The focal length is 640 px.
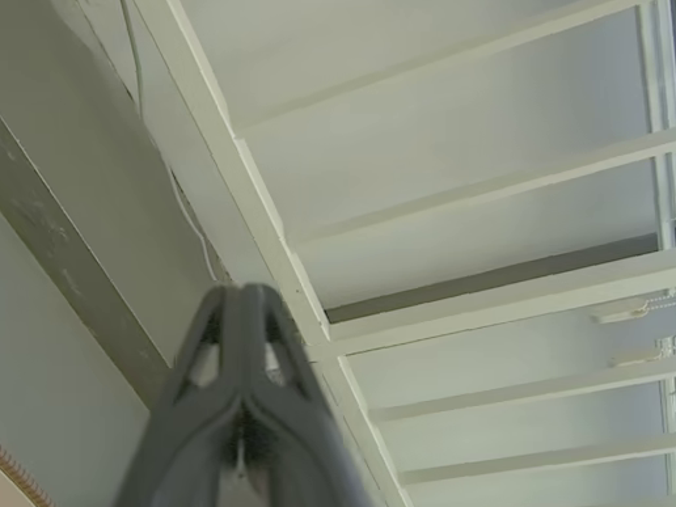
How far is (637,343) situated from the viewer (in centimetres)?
109.5

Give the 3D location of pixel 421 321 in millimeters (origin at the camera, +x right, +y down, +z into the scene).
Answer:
(117, 99, 962)

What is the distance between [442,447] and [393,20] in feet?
2.447

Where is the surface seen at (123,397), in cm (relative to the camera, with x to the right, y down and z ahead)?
(-28.4, 19.3, 81.3)

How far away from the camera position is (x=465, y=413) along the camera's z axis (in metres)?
1.161

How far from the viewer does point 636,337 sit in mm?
1095

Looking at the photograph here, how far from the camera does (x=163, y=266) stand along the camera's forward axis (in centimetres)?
88.2

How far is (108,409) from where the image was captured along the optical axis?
77.4cm

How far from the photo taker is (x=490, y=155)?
3.524ft

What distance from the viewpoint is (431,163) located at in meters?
1.082

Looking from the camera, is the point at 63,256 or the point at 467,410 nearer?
the point at 63,256

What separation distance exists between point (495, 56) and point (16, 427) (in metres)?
0.810

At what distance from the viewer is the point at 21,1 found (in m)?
0.701

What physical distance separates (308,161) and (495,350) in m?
0.476

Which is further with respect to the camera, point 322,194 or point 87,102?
point 322,194

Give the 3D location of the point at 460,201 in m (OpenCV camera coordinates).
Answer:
(0.151, -0.066, 0.853)

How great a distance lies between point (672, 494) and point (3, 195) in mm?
1249

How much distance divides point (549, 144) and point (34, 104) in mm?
765

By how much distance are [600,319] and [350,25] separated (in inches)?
22.74

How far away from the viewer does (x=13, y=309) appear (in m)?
0.647
